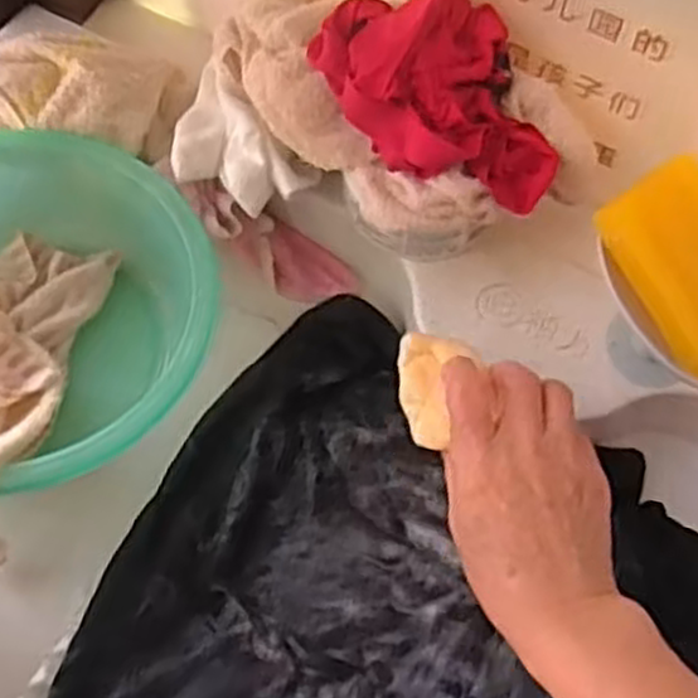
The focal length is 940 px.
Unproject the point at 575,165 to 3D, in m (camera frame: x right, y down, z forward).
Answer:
(0.124, -0.100, 0.505)

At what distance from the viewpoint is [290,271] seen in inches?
24.01

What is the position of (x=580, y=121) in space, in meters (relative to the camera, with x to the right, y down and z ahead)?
(0.128, -0.126, 0.511)

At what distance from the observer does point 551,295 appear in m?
0.55

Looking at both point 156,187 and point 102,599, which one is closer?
point 102,599

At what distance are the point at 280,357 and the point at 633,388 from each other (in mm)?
213

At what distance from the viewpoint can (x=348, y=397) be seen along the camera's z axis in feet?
1.84

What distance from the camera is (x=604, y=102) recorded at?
0.50 m

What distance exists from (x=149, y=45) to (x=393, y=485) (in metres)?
0.36

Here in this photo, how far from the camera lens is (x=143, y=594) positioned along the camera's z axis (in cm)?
50.4

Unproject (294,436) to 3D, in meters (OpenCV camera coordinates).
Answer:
(-0.032, 0.051, 0.552)

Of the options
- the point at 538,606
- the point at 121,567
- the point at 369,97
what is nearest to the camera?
the point at 538,606

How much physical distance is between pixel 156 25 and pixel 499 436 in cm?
41.7

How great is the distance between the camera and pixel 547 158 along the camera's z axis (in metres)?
0.48

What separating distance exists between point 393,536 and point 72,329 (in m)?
0.23

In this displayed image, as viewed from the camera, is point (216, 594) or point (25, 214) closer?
point (216, 594)

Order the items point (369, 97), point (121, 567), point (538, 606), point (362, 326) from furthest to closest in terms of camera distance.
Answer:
point (362, 326), point (121, 567), point (369, 97), point (538, 606)

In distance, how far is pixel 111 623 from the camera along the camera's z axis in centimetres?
49.9

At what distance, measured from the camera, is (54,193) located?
59.7 cm

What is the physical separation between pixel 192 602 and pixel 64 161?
0.910 feet

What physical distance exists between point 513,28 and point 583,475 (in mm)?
239

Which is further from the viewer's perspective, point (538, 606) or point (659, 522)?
point (659, 522)

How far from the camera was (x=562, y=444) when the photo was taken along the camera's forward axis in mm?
424
